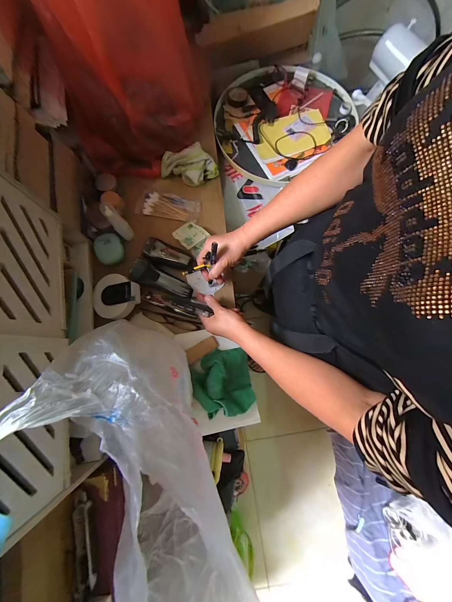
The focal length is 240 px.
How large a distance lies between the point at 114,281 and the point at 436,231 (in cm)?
52.1

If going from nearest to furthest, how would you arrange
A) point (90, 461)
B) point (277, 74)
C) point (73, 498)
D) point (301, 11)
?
point (73, 498)
point (90, 461)
point (301, 11)
point (277, 74)

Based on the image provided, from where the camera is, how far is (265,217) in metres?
0.407

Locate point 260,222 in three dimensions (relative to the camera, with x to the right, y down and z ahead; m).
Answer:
(0.060, -0.137, 0.415)

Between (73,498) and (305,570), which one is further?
(305,570)

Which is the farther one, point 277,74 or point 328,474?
point 328,474

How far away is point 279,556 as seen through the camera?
1111 millimetres

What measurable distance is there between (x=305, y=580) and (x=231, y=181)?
170.1 centimetres

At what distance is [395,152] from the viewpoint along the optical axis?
171mm

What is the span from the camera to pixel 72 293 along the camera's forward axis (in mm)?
499

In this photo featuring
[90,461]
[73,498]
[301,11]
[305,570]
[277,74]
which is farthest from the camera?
[305,570]

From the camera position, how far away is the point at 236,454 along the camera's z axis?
33.07 inches

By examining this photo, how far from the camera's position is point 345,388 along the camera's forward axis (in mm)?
310

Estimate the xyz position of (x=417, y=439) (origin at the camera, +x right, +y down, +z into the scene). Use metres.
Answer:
(0.171, 0.124, 0.211)

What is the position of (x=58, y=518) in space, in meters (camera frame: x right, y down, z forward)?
(-0.265, 0.345, 0.374)

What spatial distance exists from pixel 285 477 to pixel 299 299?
126.0 centimetres

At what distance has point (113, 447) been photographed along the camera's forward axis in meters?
0.258

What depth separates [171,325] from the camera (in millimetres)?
532

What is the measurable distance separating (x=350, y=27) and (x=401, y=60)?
0.212 meters

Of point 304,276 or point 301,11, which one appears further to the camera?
point 301,11

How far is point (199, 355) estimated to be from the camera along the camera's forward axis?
0.507m

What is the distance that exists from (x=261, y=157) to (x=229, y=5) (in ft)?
1.229

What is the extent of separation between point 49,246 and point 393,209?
492 millimetres
